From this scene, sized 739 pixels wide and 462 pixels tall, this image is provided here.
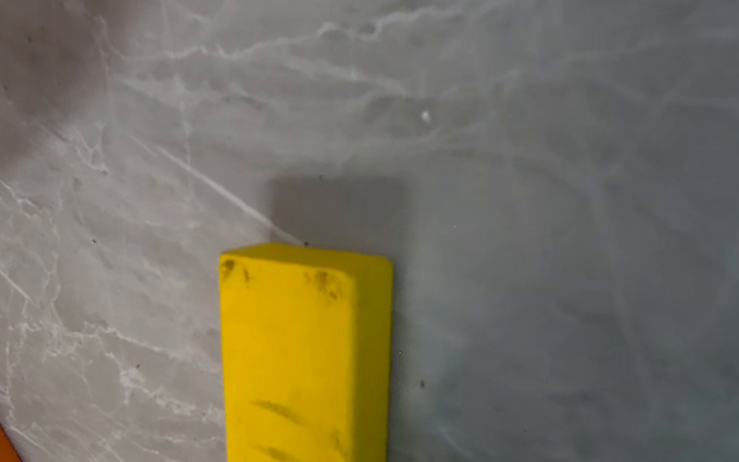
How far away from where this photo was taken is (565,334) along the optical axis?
8.1cm

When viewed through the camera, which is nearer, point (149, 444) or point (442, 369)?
point (442, 369)

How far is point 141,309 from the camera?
0.13 metres

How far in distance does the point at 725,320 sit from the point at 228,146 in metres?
0.09

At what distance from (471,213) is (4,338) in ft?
0.54

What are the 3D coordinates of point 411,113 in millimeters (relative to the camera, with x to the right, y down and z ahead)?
(7, -18, 91)

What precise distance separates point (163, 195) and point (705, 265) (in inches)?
4.20

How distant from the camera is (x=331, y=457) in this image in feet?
0.28

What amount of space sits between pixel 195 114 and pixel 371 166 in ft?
0.14

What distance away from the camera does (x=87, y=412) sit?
0.15 m

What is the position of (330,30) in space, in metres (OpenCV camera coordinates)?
(-0.007, -0.032, 0.097)

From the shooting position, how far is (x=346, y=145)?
0.10 metres

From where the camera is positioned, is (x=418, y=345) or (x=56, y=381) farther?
(x=56, y=381)

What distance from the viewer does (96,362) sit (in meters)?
0.14

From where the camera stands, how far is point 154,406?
133 mm

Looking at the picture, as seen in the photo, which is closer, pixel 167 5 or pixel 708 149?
pixel 708 149

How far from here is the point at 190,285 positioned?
12.1cm

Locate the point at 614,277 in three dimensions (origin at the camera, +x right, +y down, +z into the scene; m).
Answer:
(0.035, 0.007, 0.078)

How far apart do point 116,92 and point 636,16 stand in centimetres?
10.9

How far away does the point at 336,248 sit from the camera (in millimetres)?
100

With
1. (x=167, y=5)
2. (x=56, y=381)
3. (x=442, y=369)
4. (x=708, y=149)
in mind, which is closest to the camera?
(x=708, y=149)

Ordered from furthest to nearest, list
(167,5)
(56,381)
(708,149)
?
(56,381) > (167,5) > (708,149)
